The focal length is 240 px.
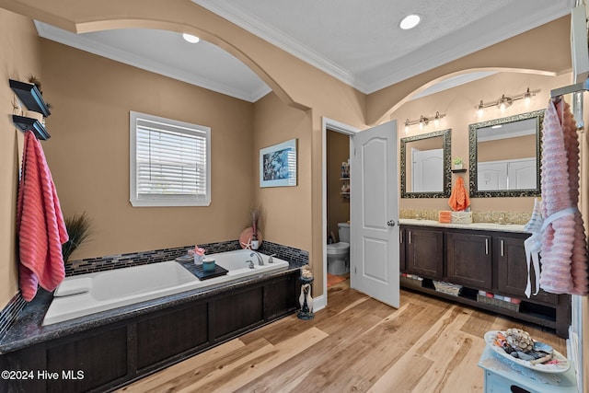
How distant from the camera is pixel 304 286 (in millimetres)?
2561

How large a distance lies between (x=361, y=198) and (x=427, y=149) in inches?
55.4

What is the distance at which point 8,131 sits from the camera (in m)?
1.46

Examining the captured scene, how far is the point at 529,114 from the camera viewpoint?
279 centimetres

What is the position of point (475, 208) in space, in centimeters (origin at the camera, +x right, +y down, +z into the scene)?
(233, 15, 312)

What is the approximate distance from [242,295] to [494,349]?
184 centimetres

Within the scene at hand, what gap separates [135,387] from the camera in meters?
1.65

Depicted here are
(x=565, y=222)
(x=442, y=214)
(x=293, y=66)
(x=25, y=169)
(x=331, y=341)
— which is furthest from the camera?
(x=442, y=214)

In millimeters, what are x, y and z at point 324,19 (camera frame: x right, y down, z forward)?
(263, -1554, 2131)

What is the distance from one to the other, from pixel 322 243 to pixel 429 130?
2420mm

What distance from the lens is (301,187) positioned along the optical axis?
9.32 feet

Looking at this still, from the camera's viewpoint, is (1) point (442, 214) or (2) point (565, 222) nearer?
(2) point (565, 222)

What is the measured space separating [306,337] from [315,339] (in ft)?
0.26

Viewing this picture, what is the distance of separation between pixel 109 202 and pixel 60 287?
89 centimetres

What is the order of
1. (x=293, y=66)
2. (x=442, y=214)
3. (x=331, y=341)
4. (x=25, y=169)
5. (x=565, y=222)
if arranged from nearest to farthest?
(x=565, y=222) → (x=25, y=169) → (x=331, y=341) → (x=293, y=66) → (x=442, y=214)

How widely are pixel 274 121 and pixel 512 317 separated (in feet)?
11.4

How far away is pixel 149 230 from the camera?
9.09ft

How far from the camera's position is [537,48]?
80.4 inches

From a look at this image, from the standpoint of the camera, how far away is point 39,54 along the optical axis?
7.07 feet

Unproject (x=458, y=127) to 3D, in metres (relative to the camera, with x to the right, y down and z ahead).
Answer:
(2.25, -0.95, 3.32)

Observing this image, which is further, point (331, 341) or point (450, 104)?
point (450, 104)

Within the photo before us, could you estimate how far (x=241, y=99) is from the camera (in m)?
3.55

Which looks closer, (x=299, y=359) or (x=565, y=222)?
(x=565, y=222)
